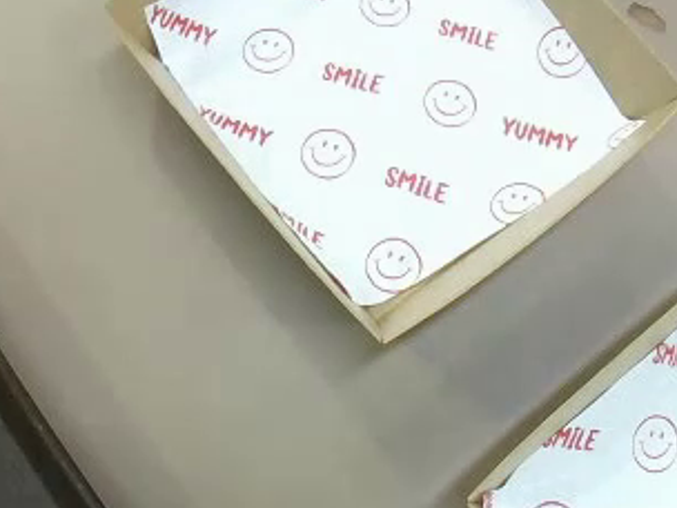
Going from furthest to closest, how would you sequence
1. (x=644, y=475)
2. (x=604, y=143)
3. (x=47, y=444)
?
(x=604, y=143) → (x=644, y=475) → (x=47, y=444)

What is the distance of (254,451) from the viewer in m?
0.235

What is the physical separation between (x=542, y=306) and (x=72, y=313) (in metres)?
0.149

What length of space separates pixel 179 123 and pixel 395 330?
100 mm

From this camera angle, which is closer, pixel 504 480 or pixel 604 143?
pixel 504 480

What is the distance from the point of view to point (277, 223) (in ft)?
0.756

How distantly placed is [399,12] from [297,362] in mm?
128

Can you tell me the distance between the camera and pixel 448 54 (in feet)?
0.895

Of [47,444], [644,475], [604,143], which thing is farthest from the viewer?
[604,143]

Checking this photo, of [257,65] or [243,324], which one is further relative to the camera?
[257,65]

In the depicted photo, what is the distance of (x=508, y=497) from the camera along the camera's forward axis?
0.763 feet

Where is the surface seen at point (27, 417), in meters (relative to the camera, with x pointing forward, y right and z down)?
(0.215, -0.089, 0.046)

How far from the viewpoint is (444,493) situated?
23.3 cm

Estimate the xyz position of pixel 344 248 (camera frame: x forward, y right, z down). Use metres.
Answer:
(0.253, 0.002, -0.002)

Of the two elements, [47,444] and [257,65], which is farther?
[257,65]

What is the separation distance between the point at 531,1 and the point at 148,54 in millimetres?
137

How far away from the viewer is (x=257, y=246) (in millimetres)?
253

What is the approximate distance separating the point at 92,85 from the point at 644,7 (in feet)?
0.669

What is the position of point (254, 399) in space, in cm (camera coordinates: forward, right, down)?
(23.9, -2.5, 4.4)

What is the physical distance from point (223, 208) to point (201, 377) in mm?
55

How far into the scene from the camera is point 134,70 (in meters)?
0.270

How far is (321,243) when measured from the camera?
9.97 inches

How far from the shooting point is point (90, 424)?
0.236 metres
